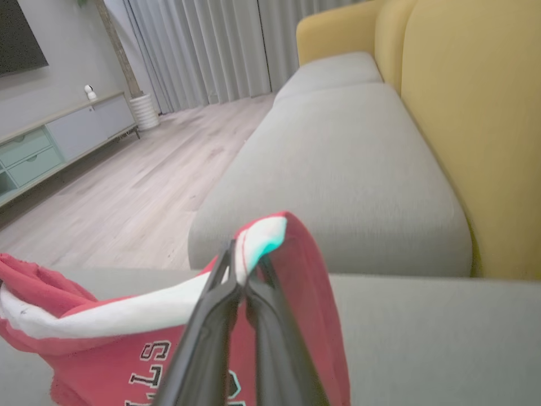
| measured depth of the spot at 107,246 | 1.25 metres |
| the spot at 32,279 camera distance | 0.19 metres |
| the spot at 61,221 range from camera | 1.60 metres |
